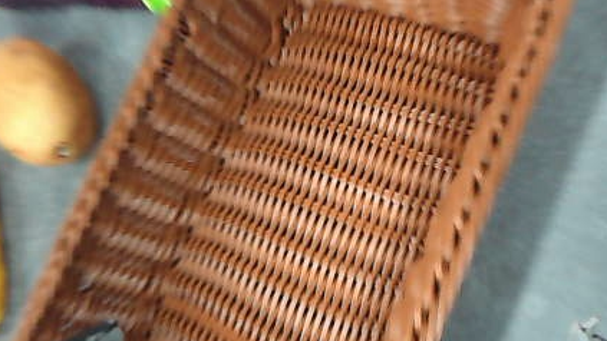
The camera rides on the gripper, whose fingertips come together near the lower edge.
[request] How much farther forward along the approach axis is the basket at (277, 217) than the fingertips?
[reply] 20.2 cm
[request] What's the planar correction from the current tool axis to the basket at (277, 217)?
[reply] 4.3 cm left; 5.2 cm down
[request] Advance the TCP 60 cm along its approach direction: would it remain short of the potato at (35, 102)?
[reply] no
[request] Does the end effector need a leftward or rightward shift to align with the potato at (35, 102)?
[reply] left
